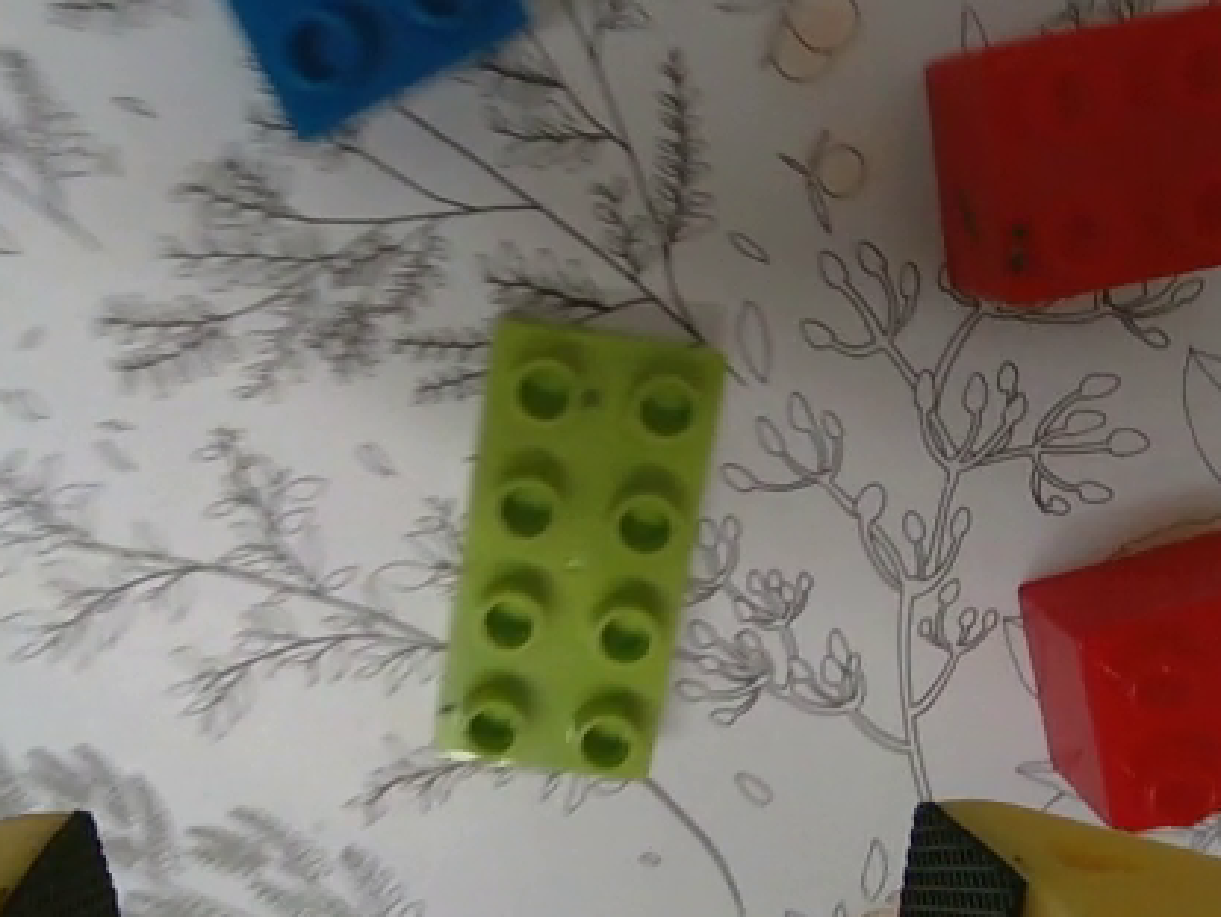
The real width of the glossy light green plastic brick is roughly 3 cm.
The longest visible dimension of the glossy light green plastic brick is 6 cm.
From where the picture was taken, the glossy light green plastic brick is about 15 cm away.
